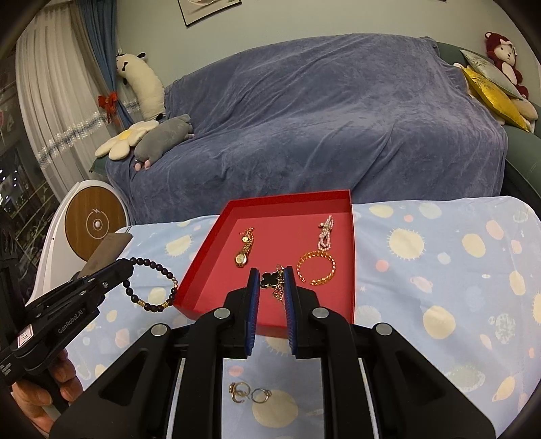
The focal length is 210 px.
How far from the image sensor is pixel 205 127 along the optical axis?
1231 millimetres

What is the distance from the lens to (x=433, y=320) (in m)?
0.171

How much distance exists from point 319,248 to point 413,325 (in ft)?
0.607

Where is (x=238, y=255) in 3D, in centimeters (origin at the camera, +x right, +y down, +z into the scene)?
(-5.4, 6.0, 34.5)

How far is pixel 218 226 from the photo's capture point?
38.1 cm

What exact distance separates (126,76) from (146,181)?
124.5cm

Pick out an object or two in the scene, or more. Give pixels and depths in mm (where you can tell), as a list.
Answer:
- gold chain bracelet (317, 267)
- red box (206, 252): 341 mm
- gold watch (244, 252): 353 mm
- black clover (269, 279)
- dark bead bracelet (154, 287)
- pink bead strand (325, 232)

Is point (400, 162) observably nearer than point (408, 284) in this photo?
No

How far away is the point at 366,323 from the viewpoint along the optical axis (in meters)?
0.212

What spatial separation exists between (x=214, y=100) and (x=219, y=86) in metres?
0.107

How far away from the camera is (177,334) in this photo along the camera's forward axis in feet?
0.224

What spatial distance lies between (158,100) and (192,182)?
111.3cm

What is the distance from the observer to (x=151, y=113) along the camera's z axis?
1.416 metres

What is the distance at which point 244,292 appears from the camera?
0.310ft

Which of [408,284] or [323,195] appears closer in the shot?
[408,284]

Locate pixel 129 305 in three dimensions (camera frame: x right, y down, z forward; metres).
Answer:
(-0.284, 0.173, 0.321)

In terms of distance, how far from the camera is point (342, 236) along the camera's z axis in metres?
0.327
